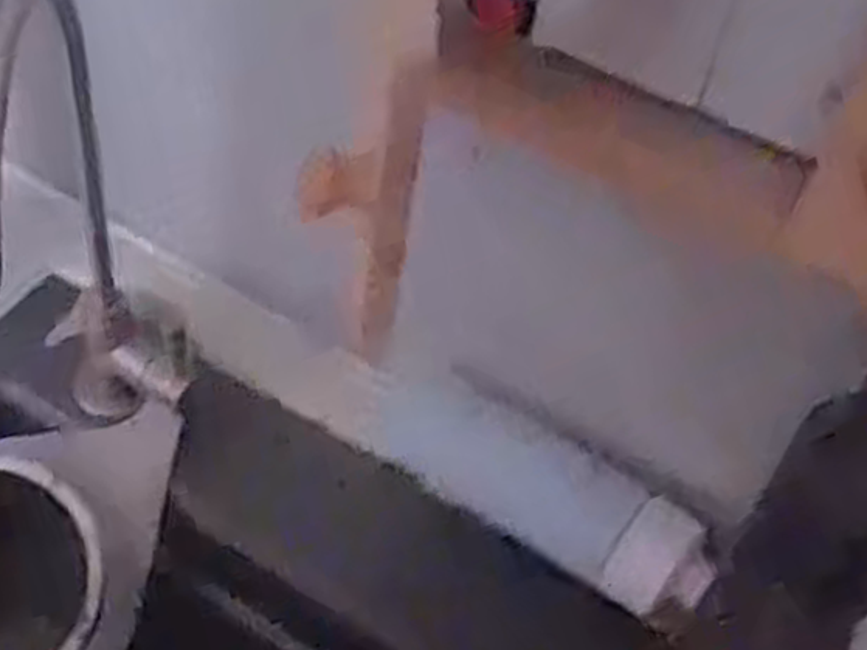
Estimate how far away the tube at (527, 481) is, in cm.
52.8
